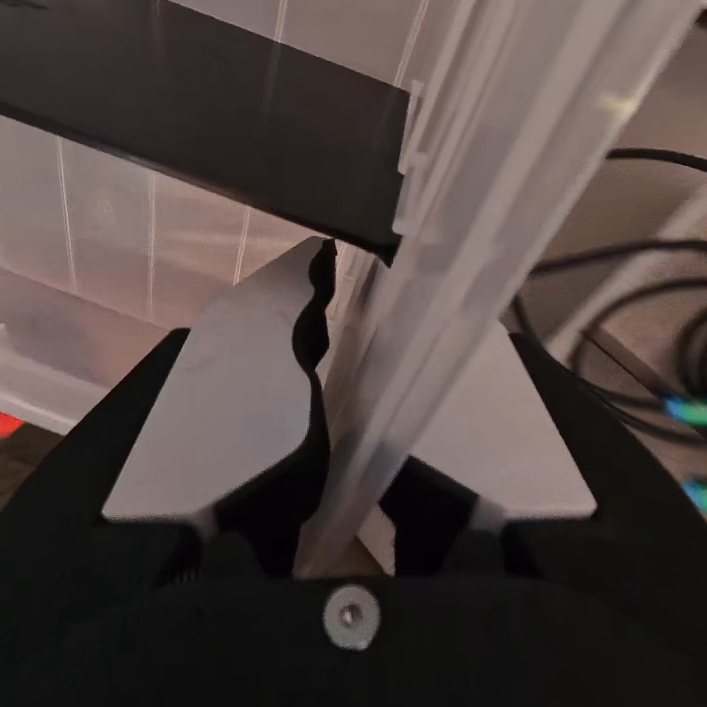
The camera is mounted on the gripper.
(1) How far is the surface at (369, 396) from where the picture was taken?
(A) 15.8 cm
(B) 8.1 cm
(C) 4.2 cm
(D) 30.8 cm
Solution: B
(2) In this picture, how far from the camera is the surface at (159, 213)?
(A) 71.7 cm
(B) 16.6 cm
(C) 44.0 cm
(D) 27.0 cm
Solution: B
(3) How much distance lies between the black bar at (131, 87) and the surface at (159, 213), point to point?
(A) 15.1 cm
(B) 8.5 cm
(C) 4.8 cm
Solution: B
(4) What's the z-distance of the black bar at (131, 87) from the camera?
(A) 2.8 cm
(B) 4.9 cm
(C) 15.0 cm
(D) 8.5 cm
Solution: D
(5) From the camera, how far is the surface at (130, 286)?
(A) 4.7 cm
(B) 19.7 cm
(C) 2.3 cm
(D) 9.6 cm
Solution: B
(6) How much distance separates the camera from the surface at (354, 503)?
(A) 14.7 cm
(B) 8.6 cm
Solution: B
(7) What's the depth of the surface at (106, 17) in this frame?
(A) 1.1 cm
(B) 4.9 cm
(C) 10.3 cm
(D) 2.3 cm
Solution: C
